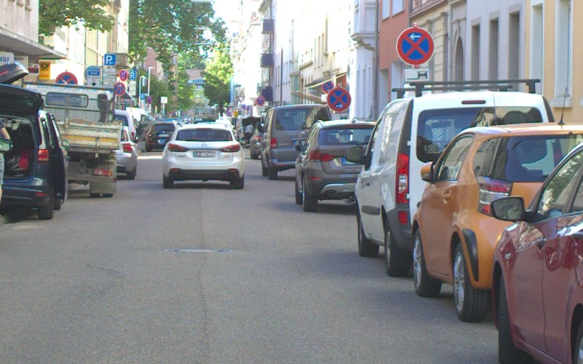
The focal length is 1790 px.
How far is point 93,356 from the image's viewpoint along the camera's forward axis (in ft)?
36.6

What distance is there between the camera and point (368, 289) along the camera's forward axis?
53.3ft

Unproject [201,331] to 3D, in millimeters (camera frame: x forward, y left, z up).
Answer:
(12452, 626, -1034)

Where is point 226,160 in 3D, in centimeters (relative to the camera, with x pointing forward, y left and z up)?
(3877, 140, 46)

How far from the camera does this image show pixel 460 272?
14.1 metres

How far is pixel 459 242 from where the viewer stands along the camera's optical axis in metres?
14.0

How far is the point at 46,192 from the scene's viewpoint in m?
26.3

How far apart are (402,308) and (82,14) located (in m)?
63.3

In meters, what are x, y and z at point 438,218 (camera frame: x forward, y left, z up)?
(15.14, -1.24, -0.30)

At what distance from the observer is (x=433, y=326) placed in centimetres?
1329

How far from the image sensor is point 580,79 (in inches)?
1159

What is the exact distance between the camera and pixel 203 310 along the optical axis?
13.9 m

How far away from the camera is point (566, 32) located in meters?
30.2
